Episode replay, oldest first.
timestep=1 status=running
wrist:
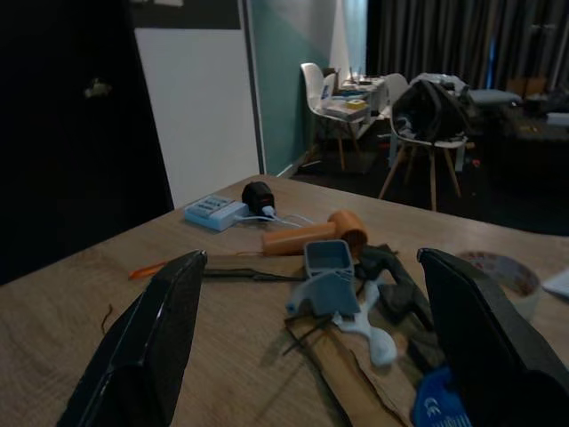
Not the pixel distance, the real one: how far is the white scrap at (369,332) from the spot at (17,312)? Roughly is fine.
About 42 centimetres apart.
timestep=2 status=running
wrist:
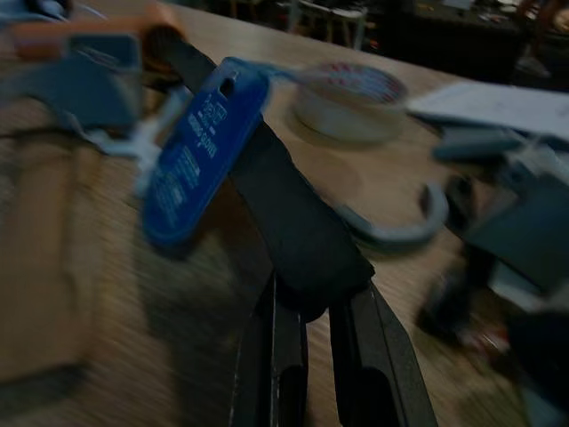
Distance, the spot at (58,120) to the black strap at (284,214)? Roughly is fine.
About 16 centimetres apart.
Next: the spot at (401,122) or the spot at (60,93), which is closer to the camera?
The spot at (60,93) sits closer.
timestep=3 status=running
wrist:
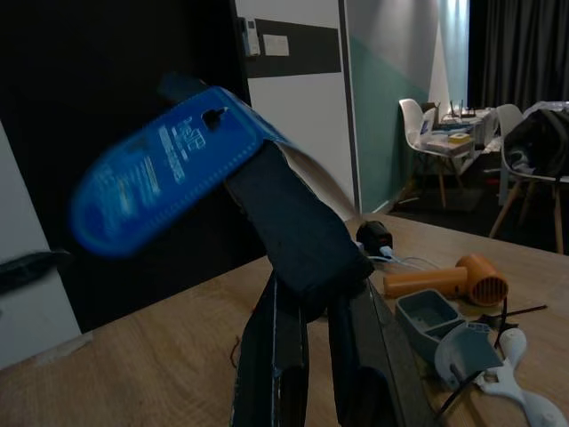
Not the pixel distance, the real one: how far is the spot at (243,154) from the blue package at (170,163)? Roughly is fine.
It comes to 3 centimetres.
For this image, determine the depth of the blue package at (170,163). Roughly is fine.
It's about 13 centimetres away.
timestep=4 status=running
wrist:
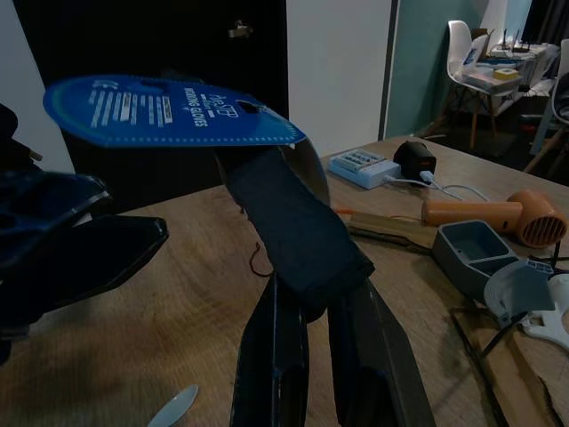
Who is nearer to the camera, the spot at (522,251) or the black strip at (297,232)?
The black strip at (297,232) is the nearer one.
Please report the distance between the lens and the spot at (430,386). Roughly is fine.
I'd estimate 25 centimetres.
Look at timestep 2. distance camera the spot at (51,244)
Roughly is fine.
I'd estimate 14 centimetres.
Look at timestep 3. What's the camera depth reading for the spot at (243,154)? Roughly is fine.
Approximately 11 centimetres.
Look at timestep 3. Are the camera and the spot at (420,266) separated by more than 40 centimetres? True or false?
True
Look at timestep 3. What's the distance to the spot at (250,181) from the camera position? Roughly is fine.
Depth: 11 centimetres.
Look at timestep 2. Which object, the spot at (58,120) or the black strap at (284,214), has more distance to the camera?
My answer is the spot at (58,120).
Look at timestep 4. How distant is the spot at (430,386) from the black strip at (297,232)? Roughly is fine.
It comes to 23 centimetres.
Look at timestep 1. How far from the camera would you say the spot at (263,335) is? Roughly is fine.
Around 37 centimetres.
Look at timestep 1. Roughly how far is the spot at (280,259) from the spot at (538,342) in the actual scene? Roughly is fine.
I'd say 40 centimetres.
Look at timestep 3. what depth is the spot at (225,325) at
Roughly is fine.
Depth: 49 centimetres.
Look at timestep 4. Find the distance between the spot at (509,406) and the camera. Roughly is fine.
Approximately 23 centimetres.
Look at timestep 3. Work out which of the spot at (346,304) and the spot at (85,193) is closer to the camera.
The spot at (346,304), it seems.
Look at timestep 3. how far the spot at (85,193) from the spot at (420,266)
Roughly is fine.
I'd say 54 centimetres.
